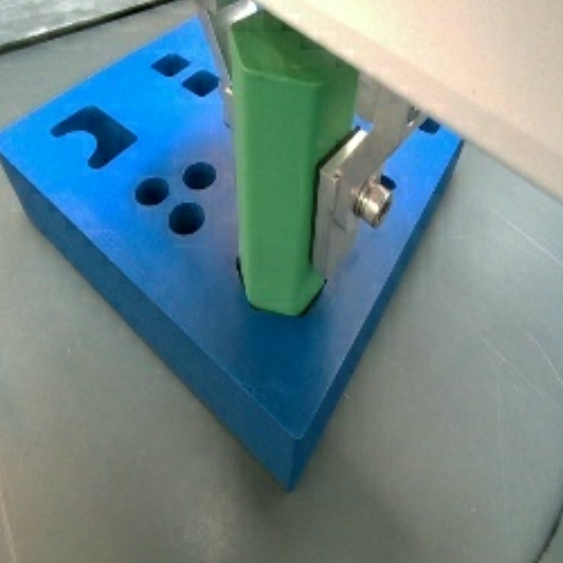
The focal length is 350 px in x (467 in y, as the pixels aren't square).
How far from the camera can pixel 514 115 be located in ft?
0.201

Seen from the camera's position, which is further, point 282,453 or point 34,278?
point 34,278

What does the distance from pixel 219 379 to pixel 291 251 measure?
52 millimetres

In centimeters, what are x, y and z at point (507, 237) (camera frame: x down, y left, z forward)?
(-2.3, -16.1, 25.1)

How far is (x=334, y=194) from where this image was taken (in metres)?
0.114

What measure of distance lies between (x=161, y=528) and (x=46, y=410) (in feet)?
0.256

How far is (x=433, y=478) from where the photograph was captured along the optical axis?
0.168 m

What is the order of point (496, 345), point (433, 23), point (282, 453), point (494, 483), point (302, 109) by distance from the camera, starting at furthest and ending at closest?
1. point (496, 345)
2. point (494, 483)
3. point (282, 453)
4. point (302, 109)
5. point (433, 23)

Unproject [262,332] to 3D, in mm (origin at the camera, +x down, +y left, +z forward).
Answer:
(16, 8, 150)

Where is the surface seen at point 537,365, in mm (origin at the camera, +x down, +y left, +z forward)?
(36, -145, 201)

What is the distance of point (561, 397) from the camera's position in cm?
19.1

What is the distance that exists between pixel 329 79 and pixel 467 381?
6.05 inches

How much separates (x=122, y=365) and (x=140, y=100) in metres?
0.130

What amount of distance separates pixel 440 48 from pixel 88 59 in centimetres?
39.7

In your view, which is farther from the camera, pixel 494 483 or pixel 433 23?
pixel 494 483

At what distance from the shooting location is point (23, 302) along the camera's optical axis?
0.208 meters

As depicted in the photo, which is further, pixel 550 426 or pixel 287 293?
pixel 550 426

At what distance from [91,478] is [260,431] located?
85 millimetres

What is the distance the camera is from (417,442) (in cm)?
17.6

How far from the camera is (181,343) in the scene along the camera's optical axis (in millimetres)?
156

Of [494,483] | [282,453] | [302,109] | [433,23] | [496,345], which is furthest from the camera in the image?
[496,345]

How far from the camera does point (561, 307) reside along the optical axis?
0.728 ft

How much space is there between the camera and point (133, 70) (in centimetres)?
24.6
